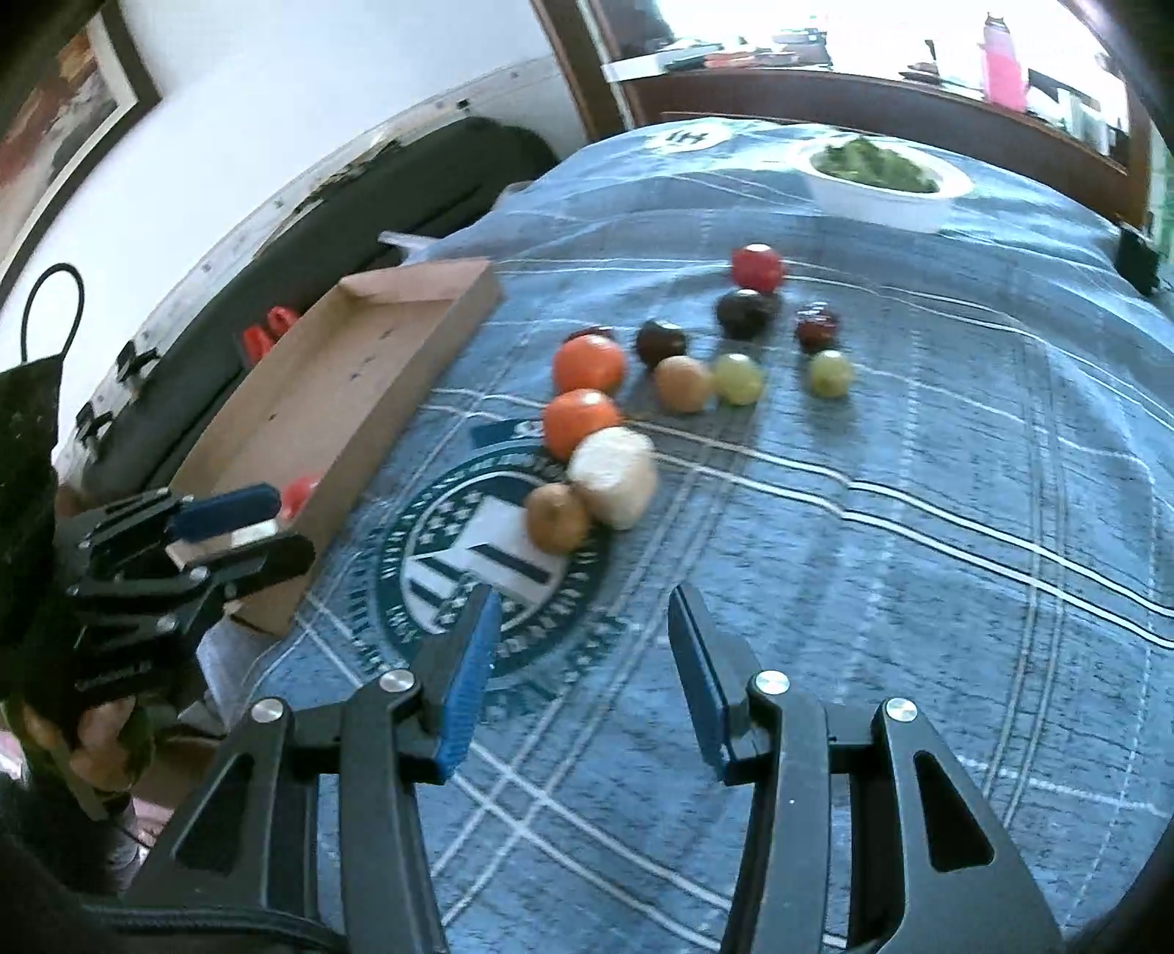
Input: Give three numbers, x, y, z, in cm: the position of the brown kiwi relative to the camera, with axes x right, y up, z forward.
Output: (-0.8, -1.3, 16.9)
